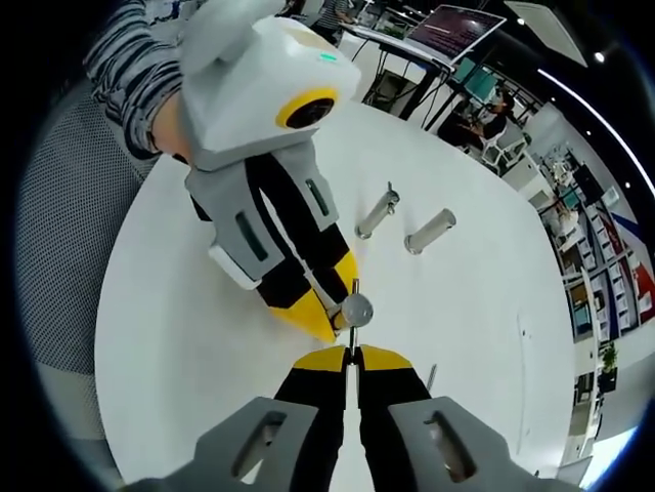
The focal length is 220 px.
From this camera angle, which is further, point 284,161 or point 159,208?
point 159,208

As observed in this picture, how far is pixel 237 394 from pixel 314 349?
0.239ft

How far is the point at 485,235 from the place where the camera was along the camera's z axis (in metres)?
0.332

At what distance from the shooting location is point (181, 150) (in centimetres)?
8.0

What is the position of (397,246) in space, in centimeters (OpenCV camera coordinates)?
(6.3, -0.5, 23.7)

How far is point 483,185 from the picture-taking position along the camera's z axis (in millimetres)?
441

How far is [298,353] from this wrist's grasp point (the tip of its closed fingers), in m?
0.050

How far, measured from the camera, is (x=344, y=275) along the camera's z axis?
0.466ft

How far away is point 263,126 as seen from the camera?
68 millimetres

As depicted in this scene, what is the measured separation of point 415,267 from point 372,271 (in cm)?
5.7

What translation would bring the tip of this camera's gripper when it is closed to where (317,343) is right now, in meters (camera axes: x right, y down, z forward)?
(-0.022, 0.013, 0.036)

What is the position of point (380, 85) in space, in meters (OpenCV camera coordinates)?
(0.418, -1.757, 1.789)

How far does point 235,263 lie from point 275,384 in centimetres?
10.4

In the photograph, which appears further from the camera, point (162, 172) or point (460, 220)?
point (460, 220)

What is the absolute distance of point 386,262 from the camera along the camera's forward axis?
0.726 ft

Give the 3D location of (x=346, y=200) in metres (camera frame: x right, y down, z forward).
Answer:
(0.006, -0.057, 0.241)

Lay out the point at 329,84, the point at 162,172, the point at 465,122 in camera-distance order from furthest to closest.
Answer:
the point at 465,122
the point at 162,172
the point at 329,84

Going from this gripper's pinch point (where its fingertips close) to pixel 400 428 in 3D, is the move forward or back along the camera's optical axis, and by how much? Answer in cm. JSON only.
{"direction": "back", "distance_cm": 8.1}

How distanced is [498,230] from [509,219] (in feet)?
0.384

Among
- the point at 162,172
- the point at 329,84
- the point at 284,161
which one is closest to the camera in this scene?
the point at 329,84

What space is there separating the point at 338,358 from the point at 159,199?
0.222 metres

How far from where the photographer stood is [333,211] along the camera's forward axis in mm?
141

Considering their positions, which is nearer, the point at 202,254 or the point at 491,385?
the point at 202,254

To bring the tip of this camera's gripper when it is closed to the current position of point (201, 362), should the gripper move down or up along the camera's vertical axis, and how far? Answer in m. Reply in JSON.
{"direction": "down", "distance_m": 0.022}

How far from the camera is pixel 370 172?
0.281 metres

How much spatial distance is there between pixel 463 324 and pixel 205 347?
0.269 meters

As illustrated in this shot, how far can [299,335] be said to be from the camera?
0.160 metres
